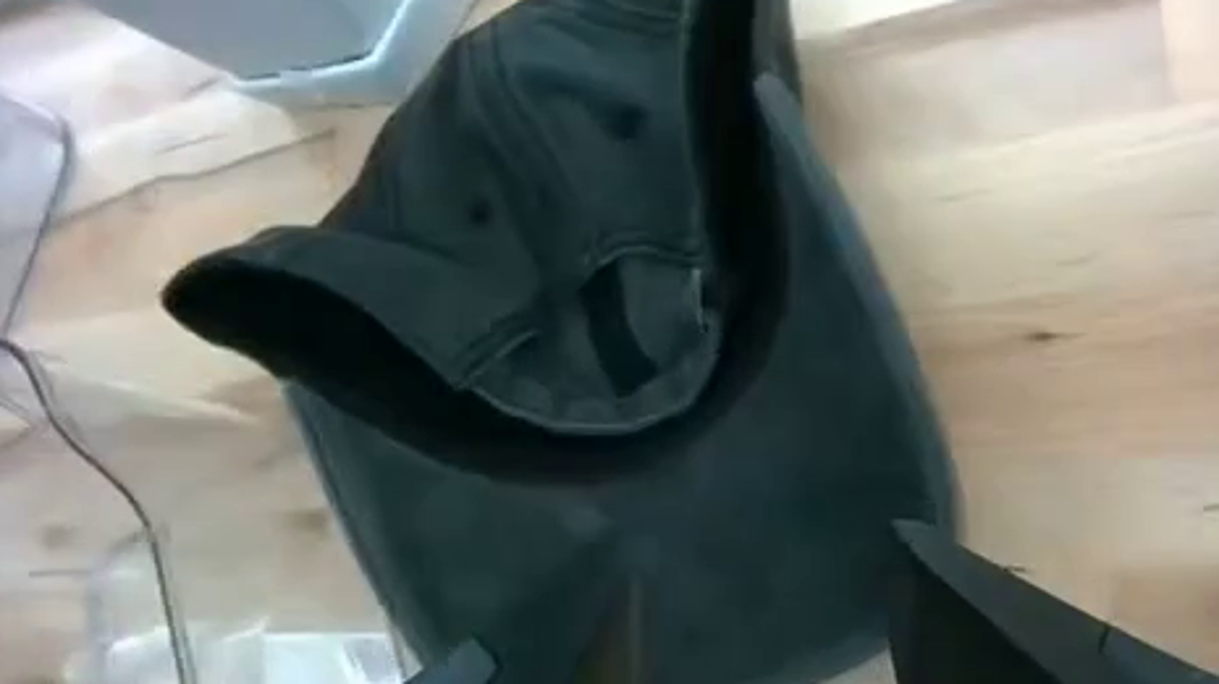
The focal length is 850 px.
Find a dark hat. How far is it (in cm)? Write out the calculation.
Position in the image: (575, 326)
Edges: (433, 75), (856, 662)
Apparent span = sqrt((856 - 433)^2 + (662 - 75)^2) = 724 px
True span ≈ 21.8 cm
Distance = focal length * true span / apparent span = 850 * 21.8 / 724 = 25.6 cm
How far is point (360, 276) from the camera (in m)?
0.219
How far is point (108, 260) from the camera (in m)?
0.366
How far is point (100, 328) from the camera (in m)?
0.361
